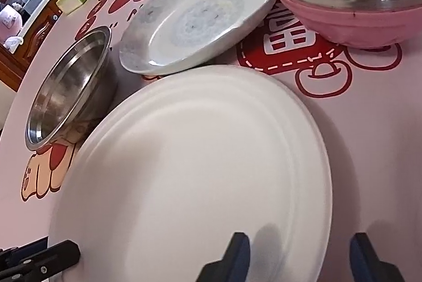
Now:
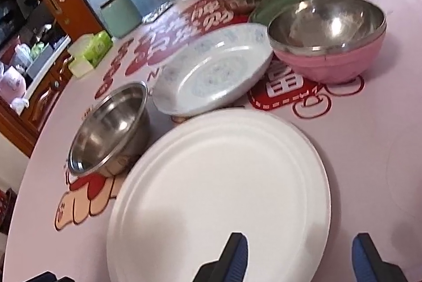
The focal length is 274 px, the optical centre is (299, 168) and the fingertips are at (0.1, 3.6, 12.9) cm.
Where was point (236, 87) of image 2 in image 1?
[222, 36]
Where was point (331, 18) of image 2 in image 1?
out of view
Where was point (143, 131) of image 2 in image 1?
[104, 90]
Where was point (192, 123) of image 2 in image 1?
[159, 85]
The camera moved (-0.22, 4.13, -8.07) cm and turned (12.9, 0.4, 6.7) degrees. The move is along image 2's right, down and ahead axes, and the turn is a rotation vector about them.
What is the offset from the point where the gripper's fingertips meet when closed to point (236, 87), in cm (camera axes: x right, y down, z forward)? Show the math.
Same point in image 1: (222, 36)
Lens distortion: too large to triangulate
Estimated depth ~ 27.9 cm
Right of the camera ~ -6.8 cm
Down from the camera ~ -8.6 cm
From the fingertips = (right, down, depth) - fingertips = (-6.8, -8.6, 27.9) - (0.1, 3.6, 12.9) = (-6.9, -12.2, 15.0) cm
Between the fingers? no
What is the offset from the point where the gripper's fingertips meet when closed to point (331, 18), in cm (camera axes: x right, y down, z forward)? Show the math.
Same point in image 1: out of view, so can't triangulate
Estimated depth ~ 27.2 cm
Right of the camera ~ 3.6 cm
Down from the camera ~ -16.7 cm
From the fingertips = (right, down, depth) - fingertips = (3.6, -16.7, 27.2) - (0.1, 3.6, 12.9) = (3.5, -20.3, 14.3) cm
Between the fingers? no
